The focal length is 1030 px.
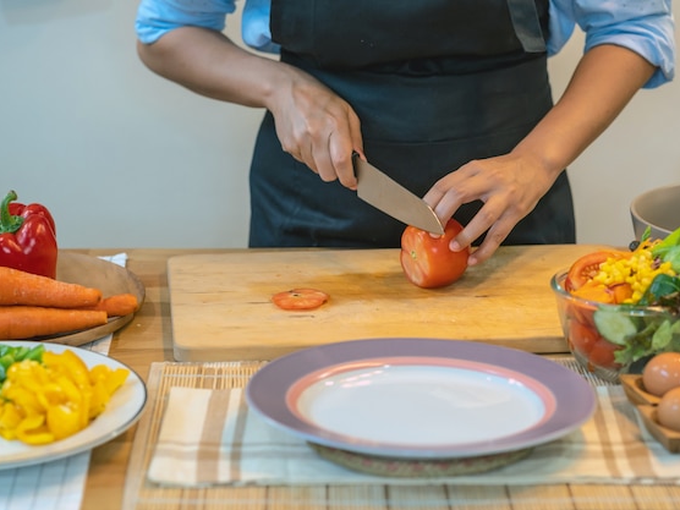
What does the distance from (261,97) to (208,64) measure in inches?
5.6

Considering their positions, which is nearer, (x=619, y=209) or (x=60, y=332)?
(x=60, y=332)

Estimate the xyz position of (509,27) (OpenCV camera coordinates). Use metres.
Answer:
(0.27, -0.36, 1.62)

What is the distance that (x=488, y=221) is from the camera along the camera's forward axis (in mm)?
1420

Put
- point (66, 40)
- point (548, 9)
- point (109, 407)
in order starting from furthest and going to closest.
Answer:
point (66, 40) → point (548, 9) → point (109, 407)

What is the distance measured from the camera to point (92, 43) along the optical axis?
2.35 m

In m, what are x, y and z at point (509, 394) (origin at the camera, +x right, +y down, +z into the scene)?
(0.17, 0.14, 1.03)

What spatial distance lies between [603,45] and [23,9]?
1.33 m

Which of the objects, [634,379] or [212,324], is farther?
[212,324]

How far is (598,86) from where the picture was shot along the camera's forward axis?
5.17 ft

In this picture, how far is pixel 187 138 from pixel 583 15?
1.08 metres

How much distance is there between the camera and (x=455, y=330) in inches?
50.7

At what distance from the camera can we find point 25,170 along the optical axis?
2422 millimetres

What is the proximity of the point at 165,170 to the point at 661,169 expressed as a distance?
119 cm

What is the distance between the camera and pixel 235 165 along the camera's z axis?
8.06ft

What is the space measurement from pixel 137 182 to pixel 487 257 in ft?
4.01

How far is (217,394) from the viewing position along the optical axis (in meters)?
1.08

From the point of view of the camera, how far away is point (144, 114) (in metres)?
2.41

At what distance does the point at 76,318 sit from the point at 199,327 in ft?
0.49

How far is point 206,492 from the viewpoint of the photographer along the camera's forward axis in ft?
3.01

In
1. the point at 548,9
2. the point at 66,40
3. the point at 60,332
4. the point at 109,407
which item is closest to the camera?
the point at 109,407

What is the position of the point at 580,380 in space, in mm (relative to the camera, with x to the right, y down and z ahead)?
(235, 123, 1007)
